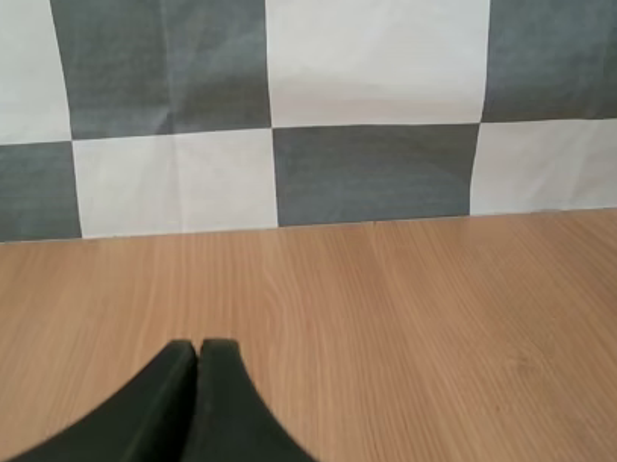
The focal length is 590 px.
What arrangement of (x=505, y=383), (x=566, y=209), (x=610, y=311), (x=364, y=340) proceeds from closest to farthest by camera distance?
(x=505, y=383) → (x=364, y=340) → (x=610, y=311) → (x=566, y=209)

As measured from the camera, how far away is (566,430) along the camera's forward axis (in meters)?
0.303

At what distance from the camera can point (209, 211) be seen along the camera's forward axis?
46.8 cm

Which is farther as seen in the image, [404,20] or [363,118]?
[363,118]

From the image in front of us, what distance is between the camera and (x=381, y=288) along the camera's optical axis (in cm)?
40.3

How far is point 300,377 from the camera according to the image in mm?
331

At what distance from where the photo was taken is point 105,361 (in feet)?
1.113

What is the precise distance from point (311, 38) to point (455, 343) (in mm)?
232

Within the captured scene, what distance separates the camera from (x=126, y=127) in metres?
0.443

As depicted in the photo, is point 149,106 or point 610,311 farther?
point 149,106

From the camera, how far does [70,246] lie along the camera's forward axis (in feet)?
1.469

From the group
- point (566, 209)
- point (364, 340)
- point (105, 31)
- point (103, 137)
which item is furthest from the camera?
point (566, 209)

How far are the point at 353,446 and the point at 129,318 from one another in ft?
0.545

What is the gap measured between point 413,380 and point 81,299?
0.729 ft

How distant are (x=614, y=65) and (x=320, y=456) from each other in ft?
1.125

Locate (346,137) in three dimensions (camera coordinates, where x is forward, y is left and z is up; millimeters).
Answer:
(454, -29, 73)

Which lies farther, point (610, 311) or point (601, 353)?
point (610, 311)

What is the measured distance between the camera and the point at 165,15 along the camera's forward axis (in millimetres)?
414

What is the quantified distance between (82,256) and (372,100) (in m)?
0.248

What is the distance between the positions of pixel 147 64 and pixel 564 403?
34.9 centimetres

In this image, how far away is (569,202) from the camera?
0.489m

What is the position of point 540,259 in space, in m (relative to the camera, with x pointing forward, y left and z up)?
(0.432, -0.165, -0.020)

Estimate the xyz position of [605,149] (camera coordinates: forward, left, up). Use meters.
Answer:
(0.464, -0.228, 0.064)
